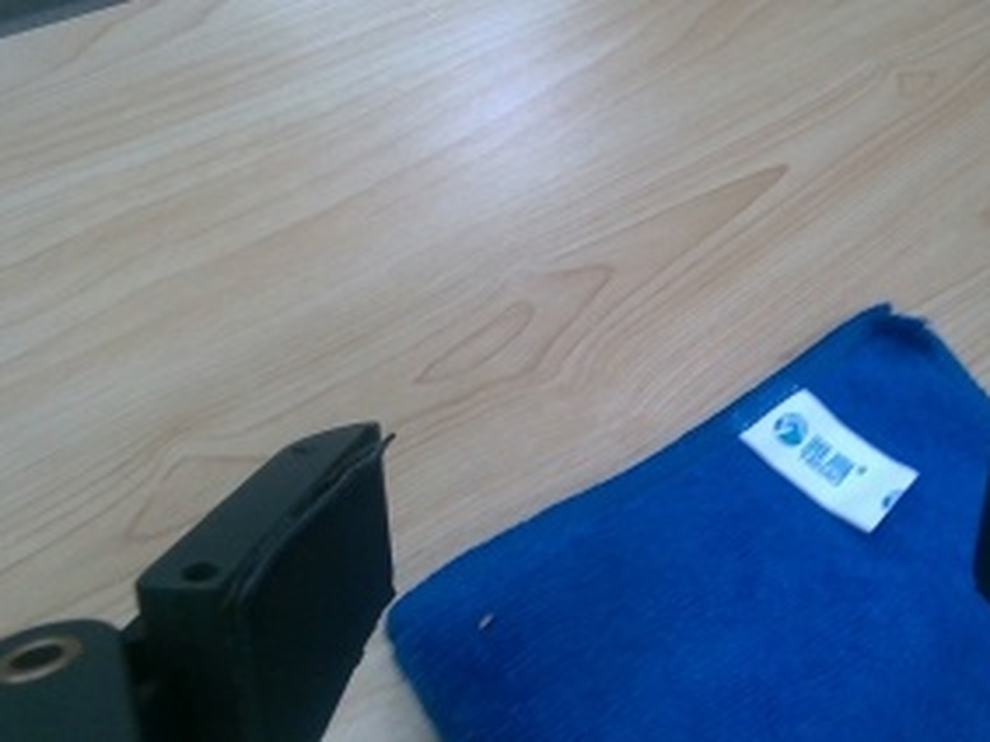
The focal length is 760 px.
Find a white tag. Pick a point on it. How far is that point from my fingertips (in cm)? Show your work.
Where the fingertips would meet: pixel (667, 470), depth ≈ 11.4 cm
White tag: pixel (841, 470), depth ≈ 17.4 cm
Forward = object depth - fingertip depth = 17.4 - 11.4 = 6.0 cm
Right of the fingertips ≈ 4.5 cm
Down from the fingertips ≈ 0.4 cm
Total distance = √(forward² + right² + down²) = √(6.0² + 4.5² + 0.4²) = 7.5 cm
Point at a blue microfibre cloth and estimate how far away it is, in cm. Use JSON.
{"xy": [708, 666], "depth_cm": 14.8}
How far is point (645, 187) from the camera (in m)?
0.225
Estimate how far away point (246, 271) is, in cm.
19.6
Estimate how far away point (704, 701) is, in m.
0.145
